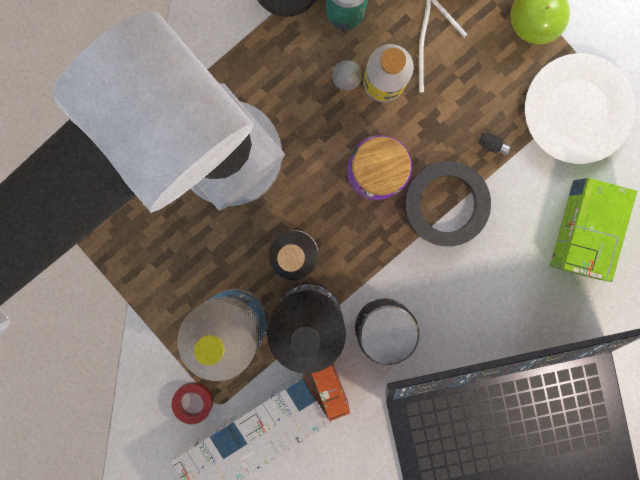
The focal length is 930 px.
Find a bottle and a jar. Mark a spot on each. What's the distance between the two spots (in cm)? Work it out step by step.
Bottle: pixel (293, 255), depth ~ 103.9 cm
Jar: pixel (386, 331), depth ~ 117.4 cm
Gap in the image plane ~ 15.0 cm
Depth gap = 117.4 - 103.9 = 13.5 cm
Total distance = sqrt(gap in the image plane**2 + depth gap**2) = sqrt(15.0**2 + 13.5**2) = 20.2 cm
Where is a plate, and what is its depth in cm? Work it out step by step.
Location: (580, 108)
Edge pixels: (580, 54), (580, 163)
Size in the image = 163 - 54 = 109 px
Physical size ~ 14.6 cm
Depth = focal length * physical size / size in the image = 930 * 14.6 / 109 = 124.6 cm
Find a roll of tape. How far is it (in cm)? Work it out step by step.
Location: (478, 197)
Edge pixels: (404, 204), (490, 204)
Size in the image = 490 - 404 = 86 px
Physical size ~ 11.5 cm
Depth = focal length * physical size / size in the image = 930 * 11.5 / 86 = 124.4 cm
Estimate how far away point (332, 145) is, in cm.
126.8
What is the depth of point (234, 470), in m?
1.209
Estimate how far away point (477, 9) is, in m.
1.265
